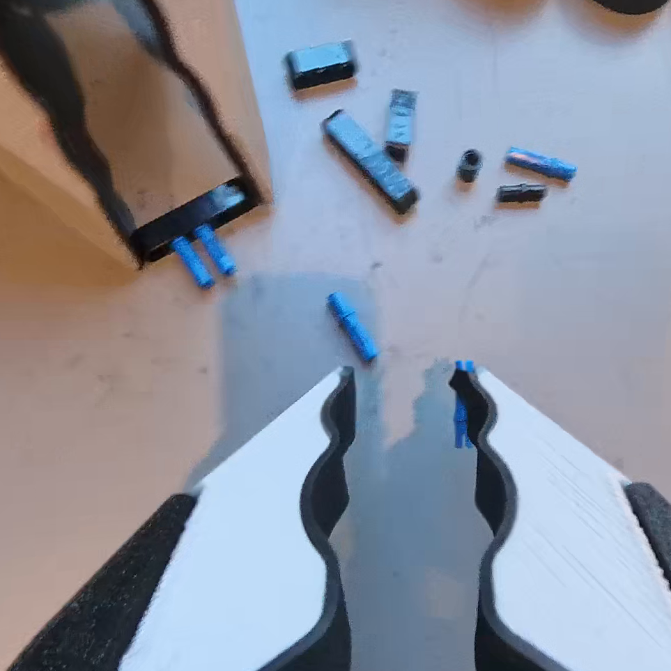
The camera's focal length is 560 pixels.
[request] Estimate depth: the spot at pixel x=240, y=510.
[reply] 0.090 metres
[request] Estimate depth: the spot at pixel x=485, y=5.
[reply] 0.218 metres
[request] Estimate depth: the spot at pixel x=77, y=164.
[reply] 0.172 metres
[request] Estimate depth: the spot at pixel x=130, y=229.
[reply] 0.195 metres
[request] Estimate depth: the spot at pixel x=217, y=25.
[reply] 0.166 metres
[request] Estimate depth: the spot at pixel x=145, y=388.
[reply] 0.181 metres
